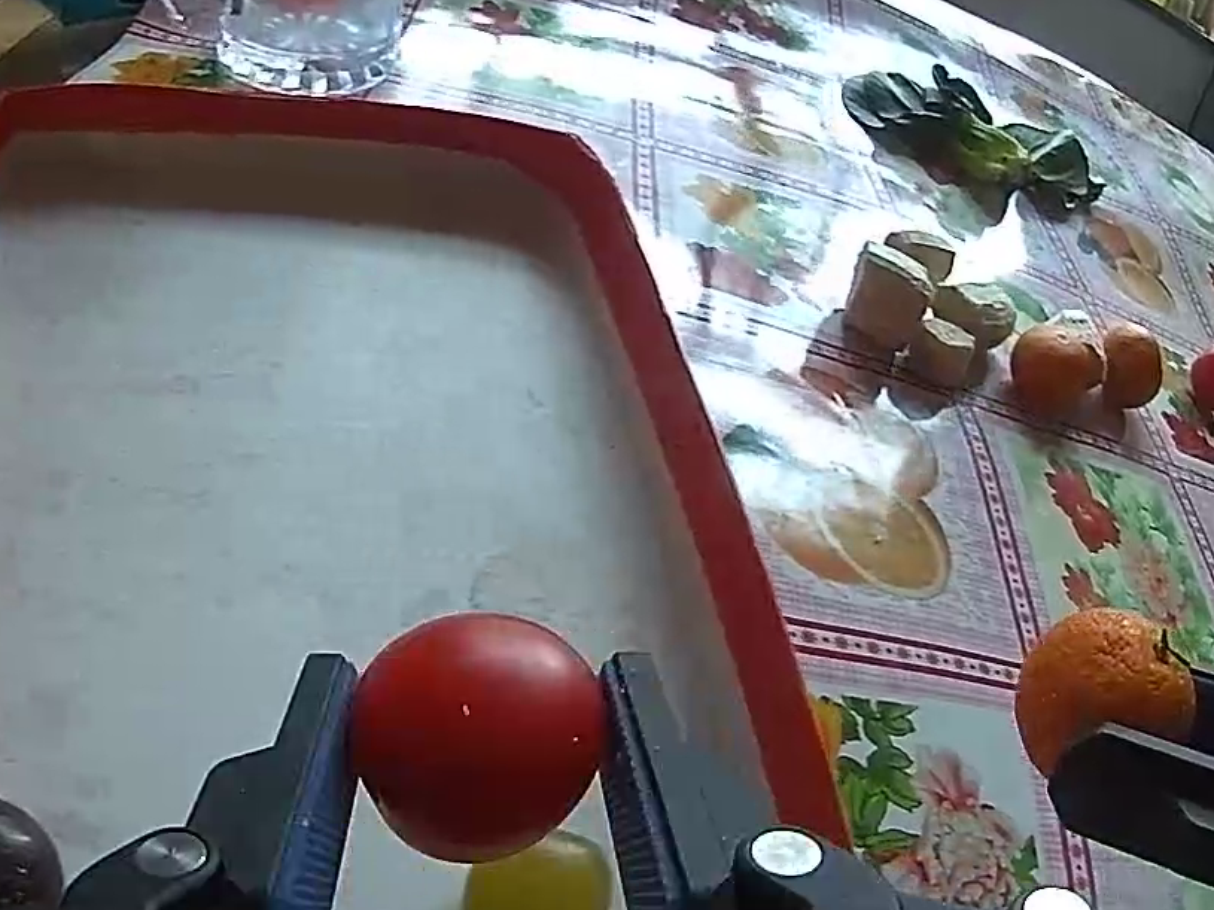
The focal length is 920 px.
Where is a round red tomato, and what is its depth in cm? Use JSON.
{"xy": [483, 726], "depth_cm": 10.2}
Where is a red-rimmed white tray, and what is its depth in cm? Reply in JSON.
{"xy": [192, 389], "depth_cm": 23.0}
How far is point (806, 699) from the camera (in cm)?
16.7
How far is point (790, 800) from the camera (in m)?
0.164
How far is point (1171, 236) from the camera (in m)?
0.466
